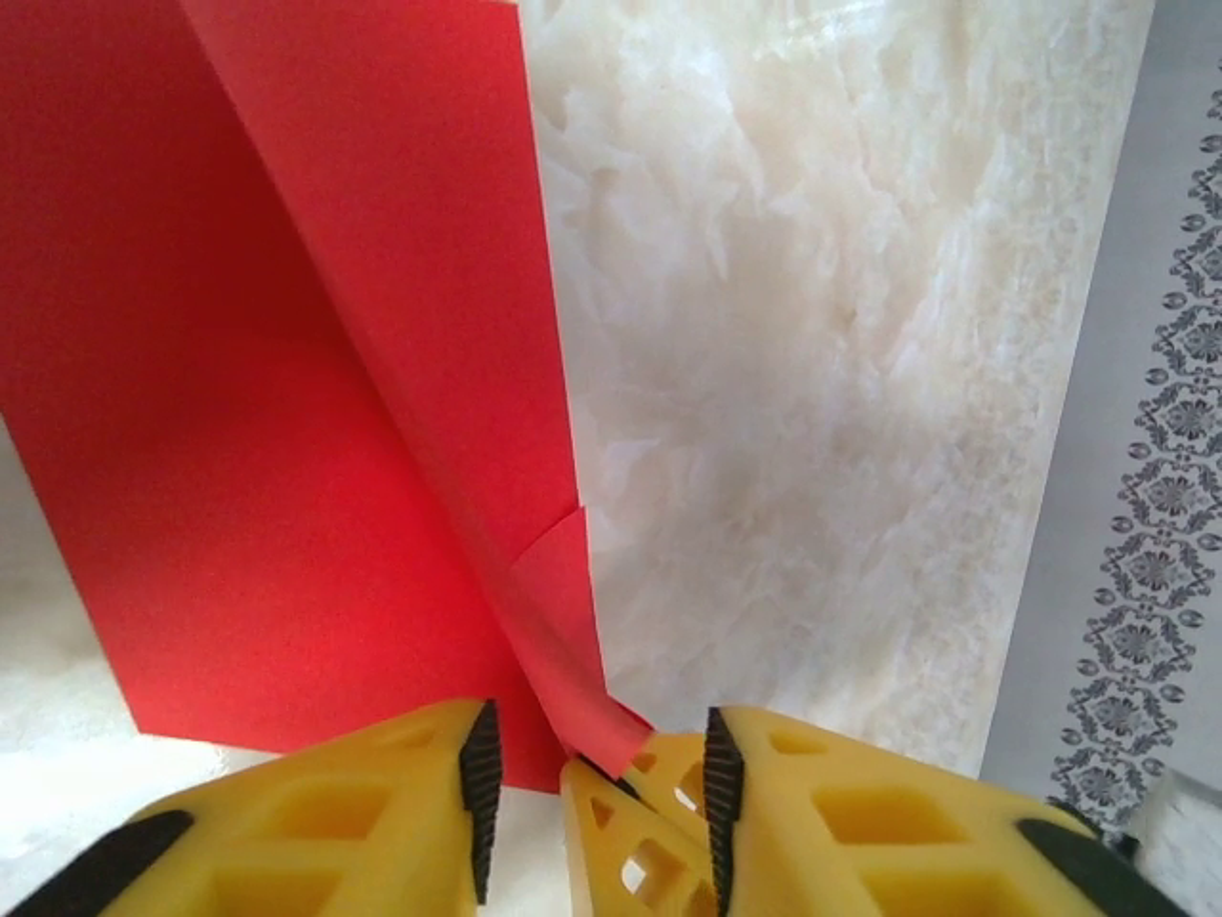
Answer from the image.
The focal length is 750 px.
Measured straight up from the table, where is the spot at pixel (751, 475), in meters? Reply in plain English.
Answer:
Measured up from the table, the spot at pixel (751, 475) is at 0.000 meters.
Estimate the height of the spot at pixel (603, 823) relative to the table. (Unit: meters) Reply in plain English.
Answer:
The spot at pixel (603, 823) is 0.036 meters above the table.
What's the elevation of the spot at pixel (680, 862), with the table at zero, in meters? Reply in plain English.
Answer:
The spot at pixel (680, 862) is 0.053 meters above the table.
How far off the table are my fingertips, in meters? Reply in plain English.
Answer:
The tool tip's height over the table is 0.067 meters.
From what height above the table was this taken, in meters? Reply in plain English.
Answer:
The camera is 0.122 meters above the table.
